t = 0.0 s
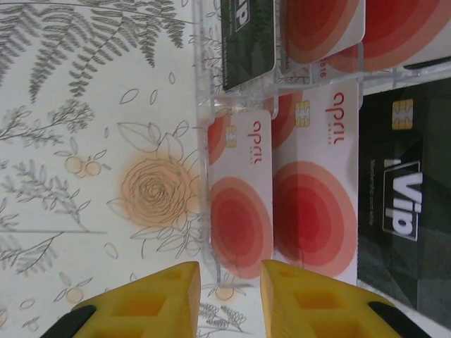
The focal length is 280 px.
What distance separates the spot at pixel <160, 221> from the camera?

About 16.6 cm

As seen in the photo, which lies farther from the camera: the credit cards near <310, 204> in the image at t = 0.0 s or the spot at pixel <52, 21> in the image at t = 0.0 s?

The spot at pixel <52, 21> in the image at t = 0.0 s

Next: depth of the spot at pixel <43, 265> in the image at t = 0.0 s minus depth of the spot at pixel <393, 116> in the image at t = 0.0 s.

About 5.0 cm

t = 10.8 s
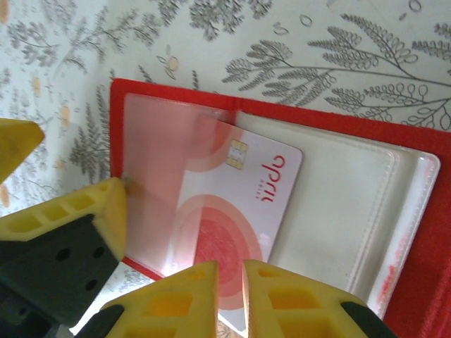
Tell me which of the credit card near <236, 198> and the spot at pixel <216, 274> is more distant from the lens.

The credit card near <236, 198>

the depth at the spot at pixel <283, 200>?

About 11.1 cm

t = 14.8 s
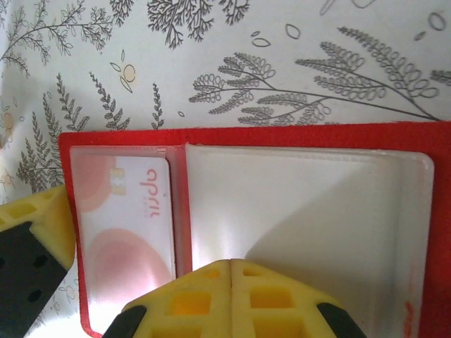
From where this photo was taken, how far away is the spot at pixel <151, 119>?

About 11.5 cm

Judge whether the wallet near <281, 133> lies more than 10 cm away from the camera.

No

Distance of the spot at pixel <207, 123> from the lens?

About 10.1 cm

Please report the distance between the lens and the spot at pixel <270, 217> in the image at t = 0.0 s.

About 12.4 cm

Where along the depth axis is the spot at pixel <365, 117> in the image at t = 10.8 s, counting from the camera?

About 9.5 cm

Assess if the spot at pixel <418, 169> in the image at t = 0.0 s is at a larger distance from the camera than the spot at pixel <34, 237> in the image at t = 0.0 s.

No

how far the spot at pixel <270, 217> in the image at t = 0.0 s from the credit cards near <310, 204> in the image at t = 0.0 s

About 1.8 cm

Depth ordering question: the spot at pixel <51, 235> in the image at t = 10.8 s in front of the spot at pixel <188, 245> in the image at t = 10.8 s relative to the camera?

Yes

